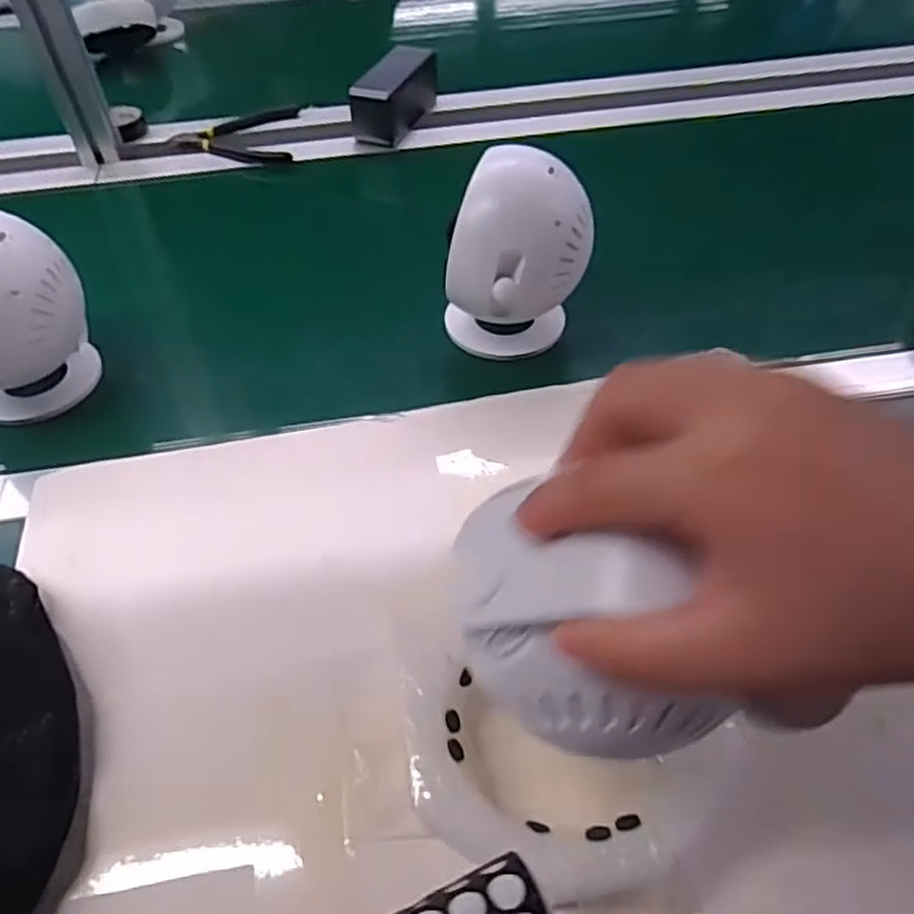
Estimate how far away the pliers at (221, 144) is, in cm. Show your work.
Edge pixels: (169, 144), (300, 109)
Real size across the view ≈ 15.0 cm
Size in the image = √((300 - 169)² + (144 - 109)²) = 136 px
Focal length ≈ 690 px
Distance = focal length · real size / size in the image = 690 · 15.0 / 136 = 76.1 cm
